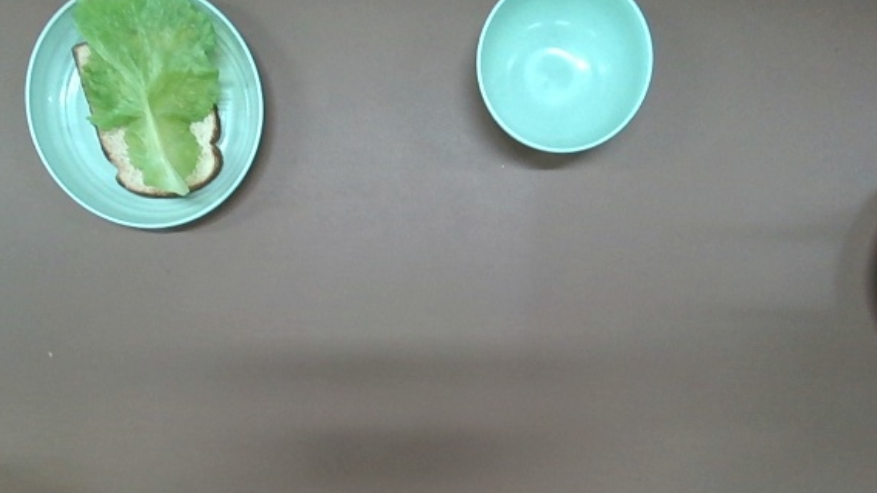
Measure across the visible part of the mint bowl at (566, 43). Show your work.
Actual span ≈ 13.4 cm
Edges: (477, 60), (652, 60)
Apparent span = 652 - 477 = 175 px
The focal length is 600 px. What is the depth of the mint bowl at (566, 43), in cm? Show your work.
Depth = focal length · actual span / apparent span = 600 · 13.4 / 175 = 45.9 cm
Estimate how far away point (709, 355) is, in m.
0.53
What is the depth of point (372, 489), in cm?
55.6
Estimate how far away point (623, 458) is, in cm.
54.7
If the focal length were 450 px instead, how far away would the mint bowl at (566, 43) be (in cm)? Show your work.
Depth = focal length · actual span / apparent span = 450 · 13.4 / 175 = 34.5 cm
